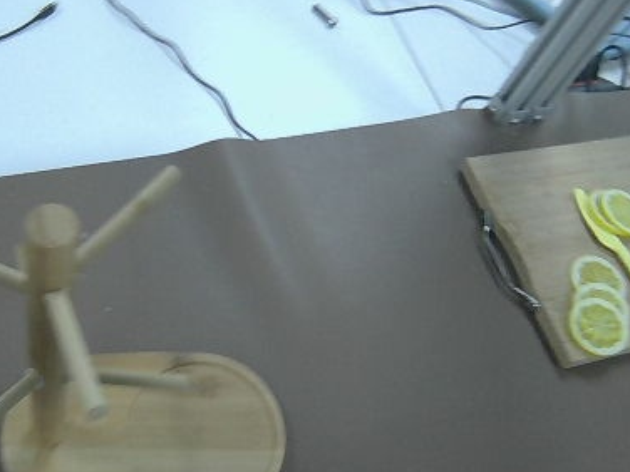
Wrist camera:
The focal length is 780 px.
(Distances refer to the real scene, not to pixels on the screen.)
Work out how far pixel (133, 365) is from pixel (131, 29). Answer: 50.9 cm
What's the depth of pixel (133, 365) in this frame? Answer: 61.5 cm
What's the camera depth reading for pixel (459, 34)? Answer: 112.7 cm
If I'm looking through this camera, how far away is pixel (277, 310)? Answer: 68.8 cm
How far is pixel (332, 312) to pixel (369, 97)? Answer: 39.8 cm
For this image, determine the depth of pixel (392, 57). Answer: 106.6 cm
